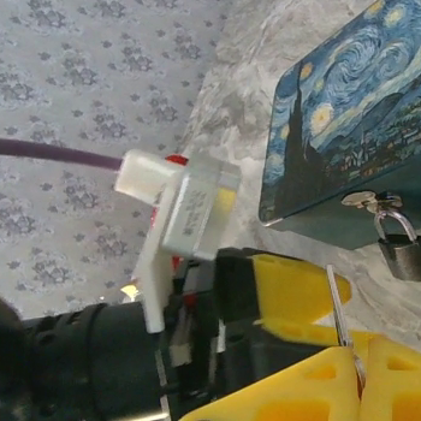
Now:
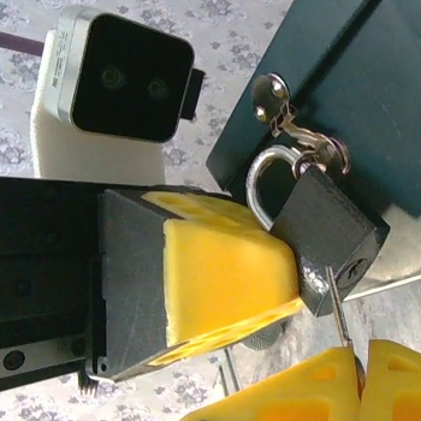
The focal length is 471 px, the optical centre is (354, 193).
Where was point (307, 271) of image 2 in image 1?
moved
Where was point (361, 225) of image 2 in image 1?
moved
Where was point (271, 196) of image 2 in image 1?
moved
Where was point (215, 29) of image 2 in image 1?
[108, 29]
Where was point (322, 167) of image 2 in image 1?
moved
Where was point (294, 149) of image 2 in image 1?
moved
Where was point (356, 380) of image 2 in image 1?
on the gripper
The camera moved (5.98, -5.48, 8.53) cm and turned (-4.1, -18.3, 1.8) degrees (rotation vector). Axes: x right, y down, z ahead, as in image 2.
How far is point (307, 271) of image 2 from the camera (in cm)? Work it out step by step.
Same point in image 1: it moved, so can't triangulate
Depth ~ 12.8 cm
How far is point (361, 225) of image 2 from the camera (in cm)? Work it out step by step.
Same point in image 1: it moved, so can't triangulate
Depth ~ 11.8 cm
